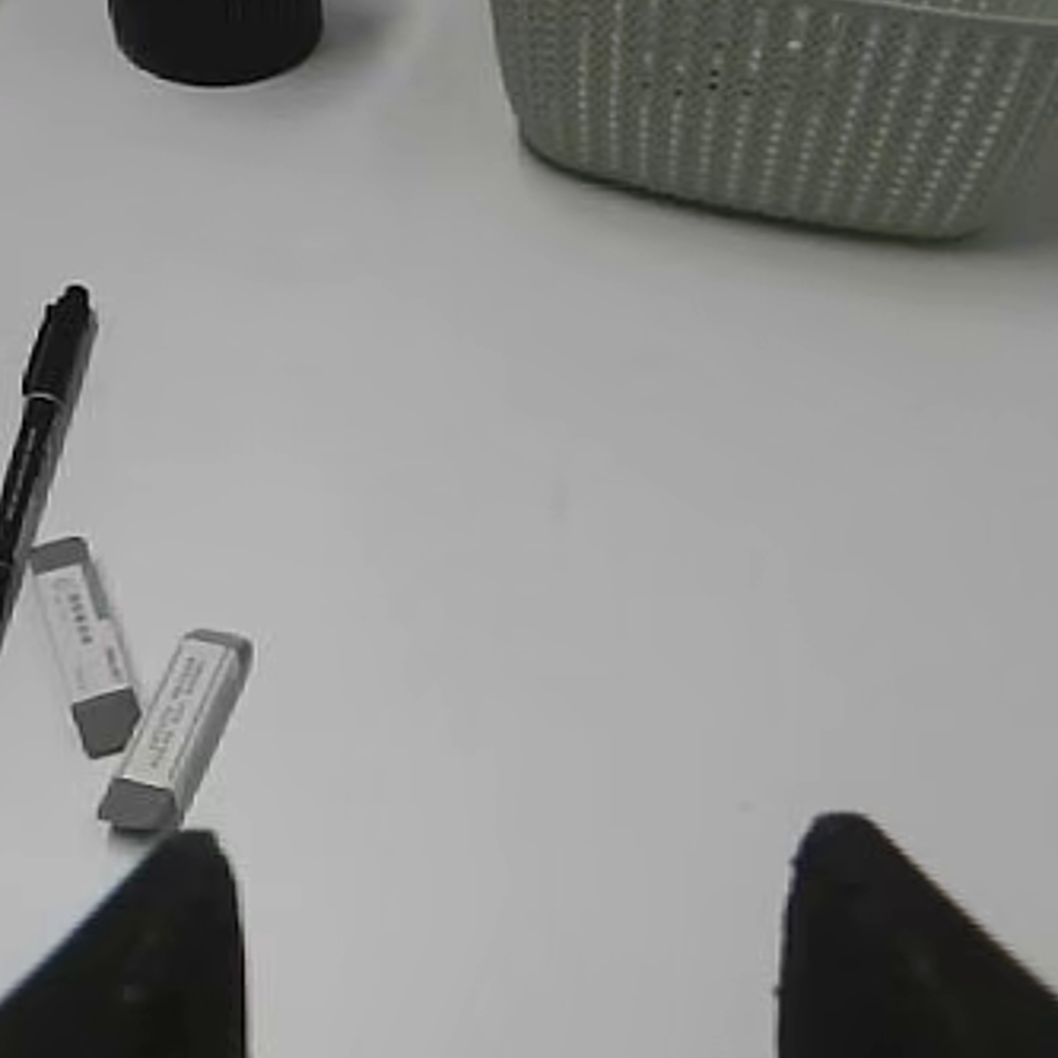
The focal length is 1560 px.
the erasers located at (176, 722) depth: 36.7 centimetres
